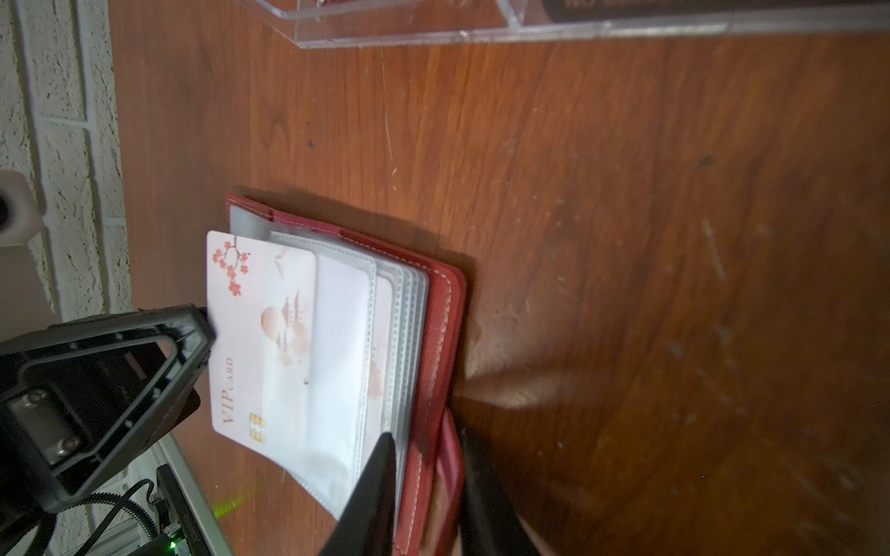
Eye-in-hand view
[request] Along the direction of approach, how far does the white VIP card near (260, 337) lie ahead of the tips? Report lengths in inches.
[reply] ~1.5 in
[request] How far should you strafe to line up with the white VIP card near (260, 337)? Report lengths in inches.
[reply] 2.5 in to the left
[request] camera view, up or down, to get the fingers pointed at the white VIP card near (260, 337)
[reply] up
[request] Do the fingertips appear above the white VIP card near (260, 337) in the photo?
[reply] no
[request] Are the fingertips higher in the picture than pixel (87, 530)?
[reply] yes
